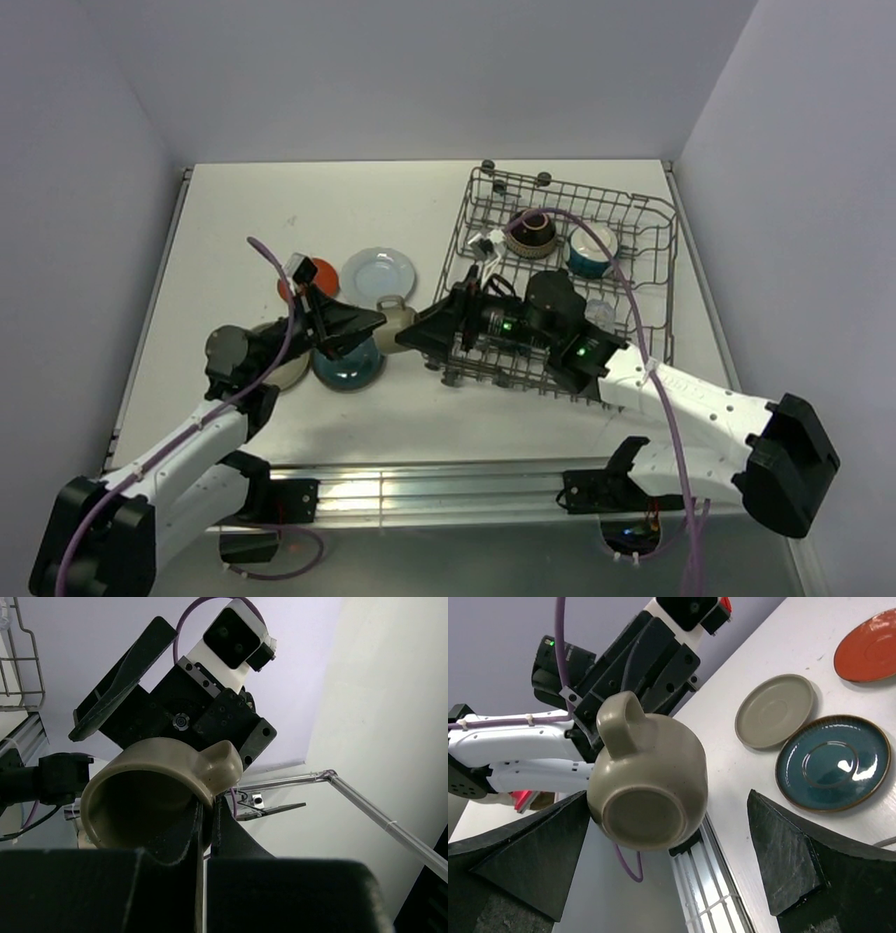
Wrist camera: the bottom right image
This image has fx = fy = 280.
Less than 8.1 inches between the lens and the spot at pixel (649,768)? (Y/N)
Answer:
Y.
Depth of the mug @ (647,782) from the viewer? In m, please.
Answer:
Around 0.119 meters.
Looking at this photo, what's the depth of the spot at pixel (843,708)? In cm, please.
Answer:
Around 39.0 centimeters.
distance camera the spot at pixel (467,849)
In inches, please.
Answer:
Around 2.8 inches.
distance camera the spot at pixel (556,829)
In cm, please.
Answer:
Around 10.8 centimeters.
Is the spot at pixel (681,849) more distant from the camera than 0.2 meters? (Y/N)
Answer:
Y.
